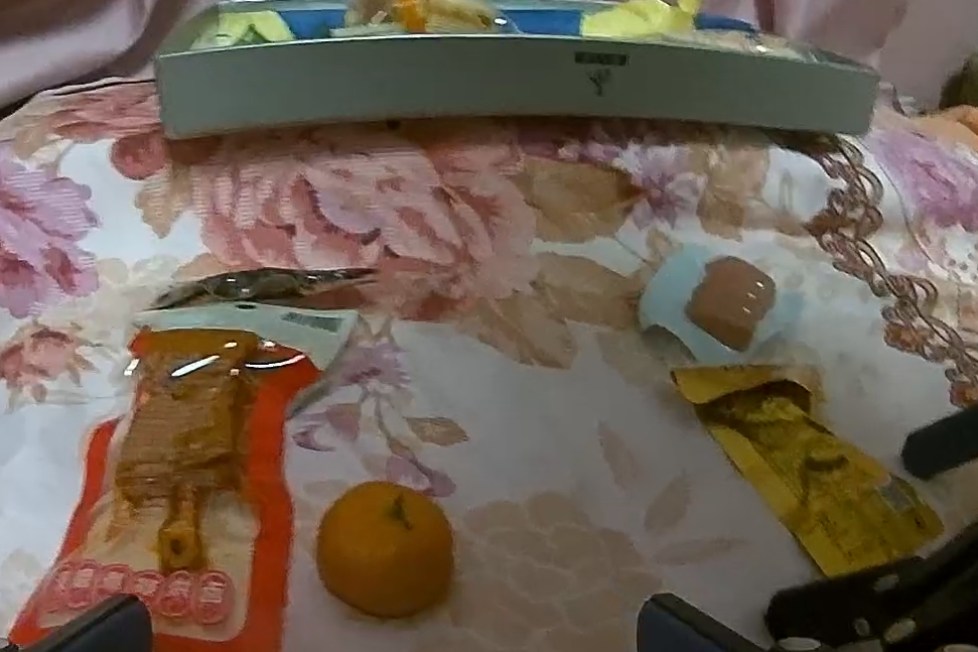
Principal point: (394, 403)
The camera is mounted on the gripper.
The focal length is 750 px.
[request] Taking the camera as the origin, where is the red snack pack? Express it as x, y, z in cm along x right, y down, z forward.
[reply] (-5.5, 2.2, 19.3)
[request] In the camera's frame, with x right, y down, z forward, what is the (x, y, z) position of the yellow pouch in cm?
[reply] (13.7, 1.9, 22.4)
